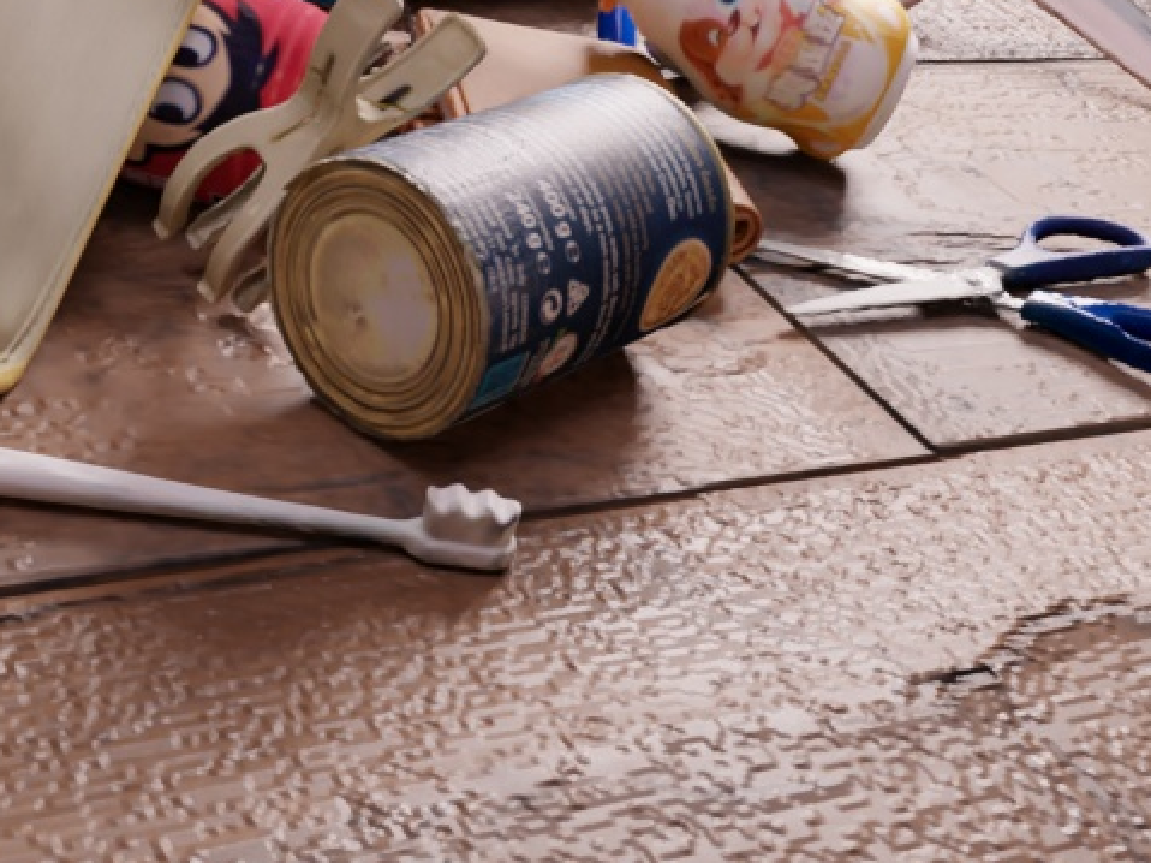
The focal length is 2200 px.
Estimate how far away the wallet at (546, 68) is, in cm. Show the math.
Opposite edges: (410, 32), (763, 219)
Actual span ≈ 13.0 cm
Span in pixels = √((763 - 410)² + (219 - 32)²) = 399 px
Depth = focal length · actual span / span in pixels = 2200 · 13.0 / 399 = 71.7 cm
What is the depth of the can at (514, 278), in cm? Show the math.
Opposite edges: (284, 343), (714, 142)
Actual span ≈ 12.6 cm
Span in pixels = √((714 - 284)² + (343 - 142)²) = 475 px
Depth = focal length · actual span / span in pixels = 2200 · 12.6 / 475 = 58.4 cm
